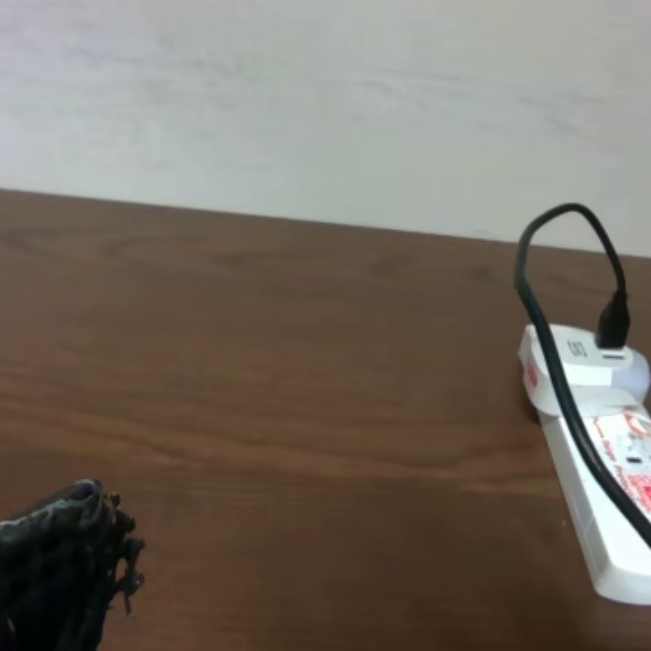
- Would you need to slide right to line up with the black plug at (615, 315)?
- Yes.
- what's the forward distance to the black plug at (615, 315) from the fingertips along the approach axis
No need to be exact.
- About 25 centimetres.
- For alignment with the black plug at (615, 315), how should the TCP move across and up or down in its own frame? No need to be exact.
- Right: 13 centimetres, then down: 7 centimetres.
